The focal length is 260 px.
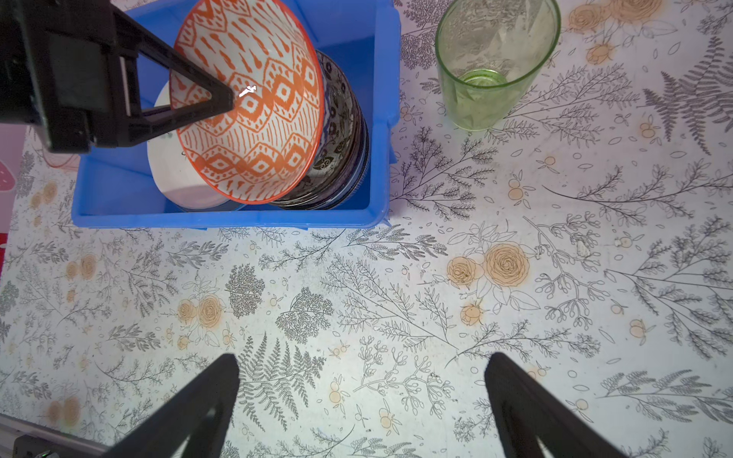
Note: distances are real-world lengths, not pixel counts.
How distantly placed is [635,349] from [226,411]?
30.4 centimetres

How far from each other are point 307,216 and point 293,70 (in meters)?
0.099

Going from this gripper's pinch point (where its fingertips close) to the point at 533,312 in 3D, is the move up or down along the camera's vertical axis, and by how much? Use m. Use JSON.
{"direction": "down", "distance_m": 0.027}

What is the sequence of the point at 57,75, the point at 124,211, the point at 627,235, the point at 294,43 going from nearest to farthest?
the point at 57,75 < the point at 294,43 < the point at 627,235 < the point at 124,211

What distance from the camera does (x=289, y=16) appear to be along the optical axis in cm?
15.2

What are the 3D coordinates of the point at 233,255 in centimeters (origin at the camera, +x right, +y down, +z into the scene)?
(-17.1, 3.9, 34.1)

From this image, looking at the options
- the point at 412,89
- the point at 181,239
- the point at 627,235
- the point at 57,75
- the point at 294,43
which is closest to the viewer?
the point at 57,75

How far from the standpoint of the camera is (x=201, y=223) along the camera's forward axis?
0.782 ft

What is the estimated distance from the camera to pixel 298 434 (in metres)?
0.286

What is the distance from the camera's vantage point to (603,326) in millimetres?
222

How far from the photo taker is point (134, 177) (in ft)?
1.125

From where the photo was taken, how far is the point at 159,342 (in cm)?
36.0

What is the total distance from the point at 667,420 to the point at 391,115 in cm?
31.3

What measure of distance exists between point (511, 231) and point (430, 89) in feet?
0.559

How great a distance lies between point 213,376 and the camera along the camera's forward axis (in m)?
0.081

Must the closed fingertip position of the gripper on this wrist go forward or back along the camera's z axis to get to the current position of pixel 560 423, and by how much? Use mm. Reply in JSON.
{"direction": "back", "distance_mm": 32}

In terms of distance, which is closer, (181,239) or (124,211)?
(124,211)

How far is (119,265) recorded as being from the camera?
0.401 m

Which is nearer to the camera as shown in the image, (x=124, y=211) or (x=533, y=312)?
(x=533, y=312)

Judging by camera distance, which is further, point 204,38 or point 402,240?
point 402,240

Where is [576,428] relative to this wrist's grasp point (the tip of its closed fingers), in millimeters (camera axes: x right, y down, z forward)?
(52, -5, -33)

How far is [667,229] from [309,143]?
0.307 meters

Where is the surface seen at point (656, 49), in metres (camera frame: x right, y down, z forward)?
(0.270, -0.150, 0.236)

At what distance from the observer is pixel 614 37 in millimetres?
247

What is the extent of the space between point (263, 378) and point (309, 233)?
17.0cm

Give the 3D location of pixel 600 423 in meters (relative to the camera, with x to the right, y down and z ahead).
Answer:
(0.199, 0.157, 0.215)

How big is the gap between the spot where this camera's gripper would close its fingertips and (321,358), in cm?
22.0
